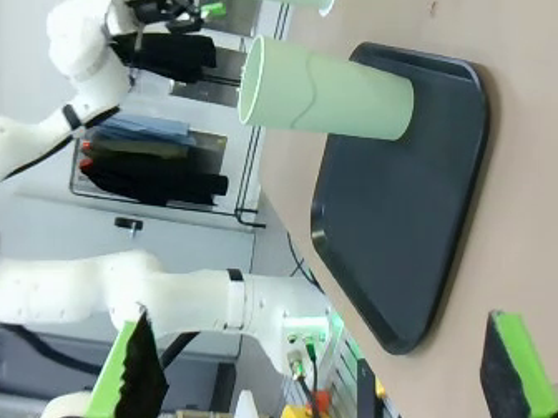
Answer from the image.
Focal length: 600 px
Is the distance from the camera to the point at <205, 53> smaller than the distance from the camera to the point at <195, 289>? no
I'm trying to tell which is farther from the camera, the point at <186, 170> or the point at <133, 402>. the point at <186, 170>
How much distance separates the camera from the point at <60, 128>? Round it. 103 centimetres
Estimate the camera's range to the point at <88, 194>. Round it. 424 centimetres
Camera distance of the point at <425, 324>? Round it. 48 centimetres
